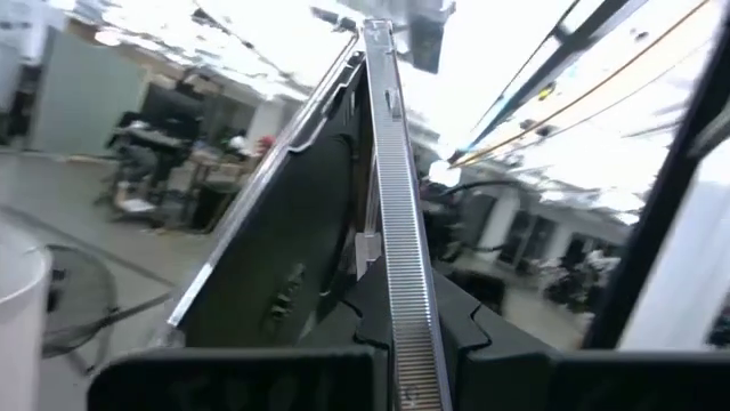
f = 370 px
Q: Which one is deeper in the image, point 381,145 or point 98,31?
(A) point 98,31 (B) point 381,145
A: (A)
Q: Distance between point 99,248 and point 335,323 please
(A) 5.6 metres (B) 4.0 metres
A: (B)
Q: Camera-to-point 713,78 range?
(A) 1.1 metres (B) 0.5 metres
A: (B)
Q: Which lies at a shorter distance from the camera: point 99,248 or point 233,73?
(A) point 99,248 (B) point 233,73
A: (A)
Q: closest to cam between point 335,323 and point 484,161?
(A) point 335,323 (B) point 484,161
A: (A)
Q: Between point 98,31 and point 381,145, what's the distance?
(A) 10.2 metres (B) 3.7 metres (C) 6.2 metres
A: (C)
